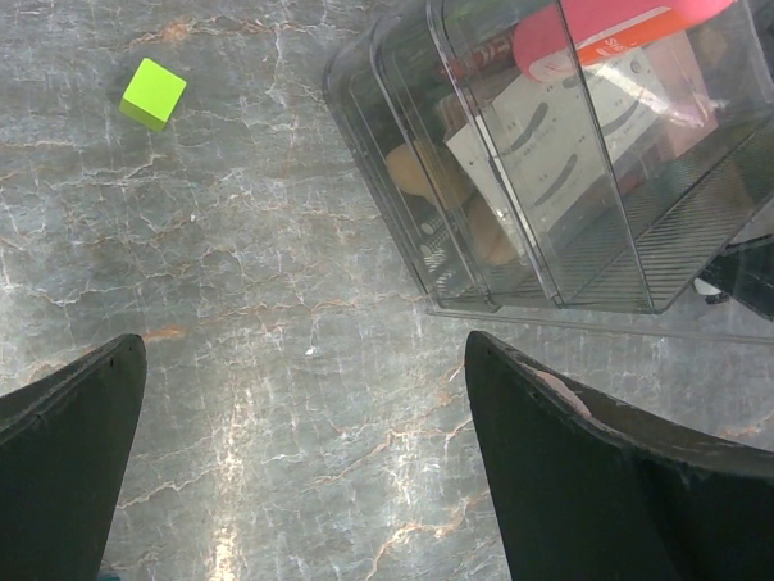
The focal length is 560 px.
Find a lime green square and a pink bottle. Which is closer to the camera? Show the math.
Lime green square: pixel (155, 87), depth ≈ 28.1 cm
Pink bottle: pixel (642, 3), depth ≈ 20.9 cm
Comparison: 20.9 < 28.1
Closer: pink bottle
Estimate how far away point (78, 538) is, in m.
0.105
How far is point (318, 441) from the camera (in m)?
0.342
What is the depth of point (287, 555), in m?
0.332
